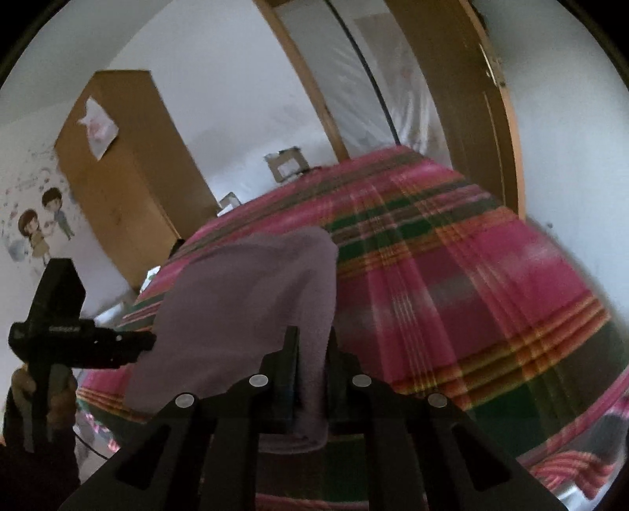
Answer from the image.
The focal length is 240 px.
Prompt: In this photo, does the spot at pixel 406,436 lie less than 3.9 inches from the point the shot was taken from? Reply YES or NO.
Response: YES

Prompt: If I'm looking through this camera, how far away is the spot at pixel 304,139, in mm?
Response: 1414 millimeters

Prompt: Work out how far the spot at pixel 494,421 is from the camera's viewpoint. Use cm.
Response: 7.7 centimeters

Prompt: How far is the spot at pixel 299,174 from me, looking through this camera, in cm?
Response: 140.7 centimeters

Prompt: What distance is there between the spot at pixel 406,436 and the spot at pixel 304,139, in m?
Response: 1.631 meters

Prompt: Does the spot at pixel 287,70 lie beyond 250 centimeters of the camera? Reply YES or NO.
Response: NO

